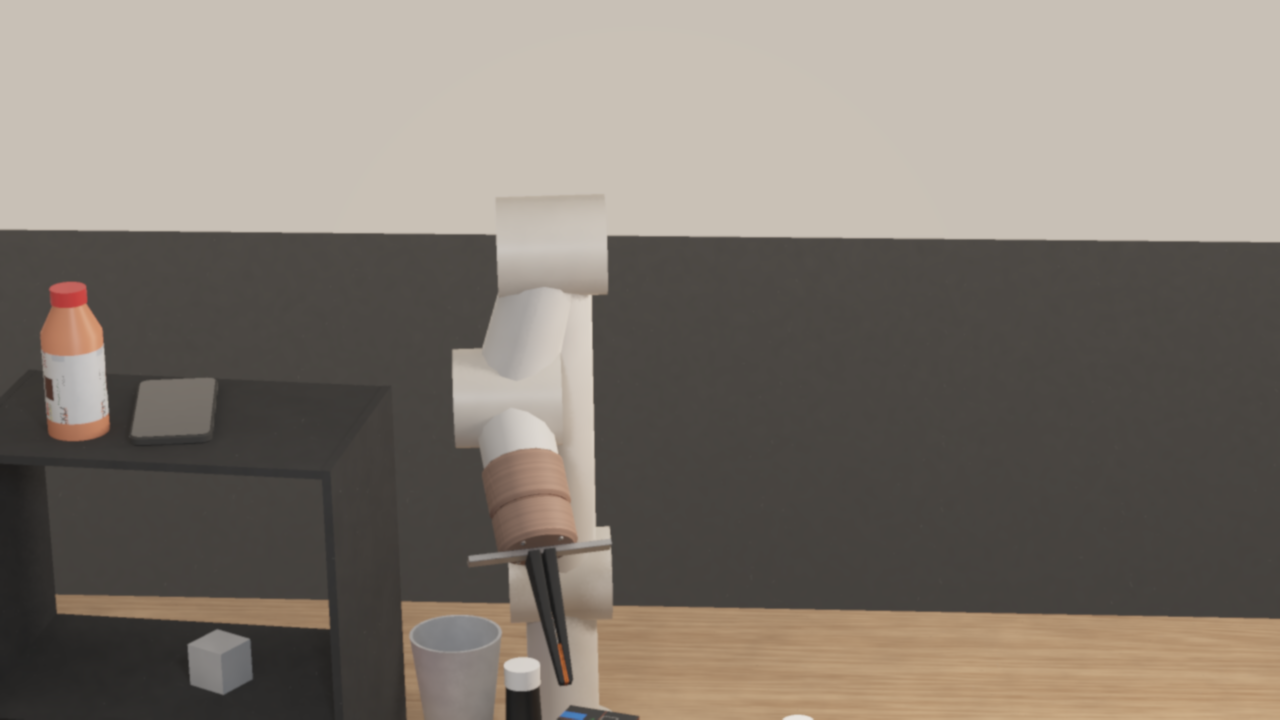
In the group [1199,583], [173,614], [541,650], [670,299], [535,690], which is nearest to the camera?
[535,690]

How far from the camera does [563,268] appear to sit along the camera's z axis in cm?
305.0

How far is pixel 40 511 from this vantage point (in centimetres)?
306.9

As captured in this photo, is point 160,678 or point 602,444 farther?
point 602,444

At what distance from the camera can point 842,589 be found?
573.0 centimetres

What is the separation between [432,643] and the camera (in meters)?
3.421

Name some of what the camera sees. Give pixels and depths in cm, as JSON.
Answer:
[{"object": "bottle", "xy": [74, 367], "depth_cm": 285.5}, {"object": "block", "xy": [220, 661], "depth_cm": 294.2}]

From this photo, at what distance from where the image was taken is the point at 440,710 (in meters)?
3.375

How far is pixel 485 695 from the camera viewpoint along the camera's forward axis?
11.083 feet

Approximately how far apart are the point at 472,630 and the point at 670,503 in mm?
2689

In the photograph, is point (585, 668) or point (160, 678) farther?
point (585, 668)

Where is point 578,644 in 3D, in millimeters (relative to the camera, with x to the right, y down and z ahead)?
(-59, 274, 3296)

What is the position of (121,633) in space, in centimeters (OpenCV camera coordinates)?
(-46.6, 24.6, 307.8)

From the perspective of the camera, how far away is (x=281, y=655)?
302.7cm

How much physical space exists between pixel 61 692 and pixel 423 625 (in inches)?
20.88

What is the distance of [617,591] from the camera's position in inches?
225.99

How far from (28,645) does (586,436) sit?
1.786ft

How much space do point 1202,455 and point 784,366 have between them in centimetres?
90.8
